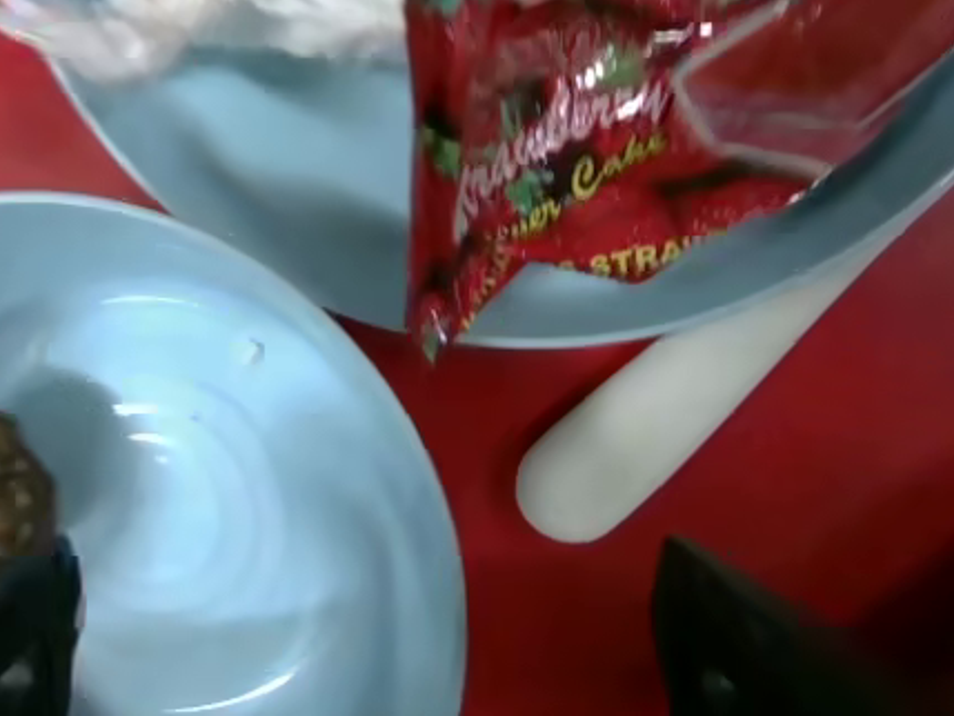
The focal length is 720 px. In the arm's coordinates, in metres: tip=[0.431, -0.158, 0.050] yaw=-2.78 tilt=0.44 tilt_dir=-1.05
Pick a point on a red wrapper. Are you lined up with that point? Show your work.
Red wrapper: pixel (637, 96)
Spot straight below the gripper: (381, 496)
Error right in the image ≈ 0.041 m
Error up in the image ≈ 0.070 m
Image right, in the arm's axes = (cos(yaw), sin(yaw)) = (cos(-2.78), sin(-2.78)) = (-0.935, -0.354)
Image up, in the arm's axes = (-sin(yaw), cos(yaw)) = (0.354, -0.935)
Move = error right · image right + error up · image up = 0.041 · (-0.935, -0.354) + 0.070 · (0.354, -0.935) = (-0.014, -0.080) m
Goal = tip + move = (0.431, -0.158) + (-0.014, -0.080) = (0.417, -0.238) m
Distance to move = √((-0.014)² + (-0.080)²) = 0.081 m
Lined up (within 0.02 m)? 0.081 ≥ 0.02, so no
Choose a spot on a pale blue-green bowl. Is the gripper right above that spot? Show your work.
Pale blue-green bowl: pixel (141, 470)
Spot straight below the gripper: (381, 496)
Error right in the image ≈ -0.050 m
Error up in the image ≈ 0.001 m
Image right, in the arm's axes = (cos(yaw), sin(yaw)) = (cos(-2.78), sin(-2.78)) = (-0.935, -0.354)
Image up, in the arm's axes = (-sin(yaw), cos(yaw)) = (0.354, -0.935)
Move = error right · image right + error up · image up = -0.050 · (-0.935, -0.354) + 0.001 · (0.354, -0.935) = (0.047, 0.017) m
Goal = tip + move = (0.431, -0.158) + (0.047, 0.017) = (0.478, -0.141) m
Distance to move = √(0.047² + 0.017²) = 0.050 m
Lined up (within 0.02 m)? 0.050 ≥ 0.02, so no
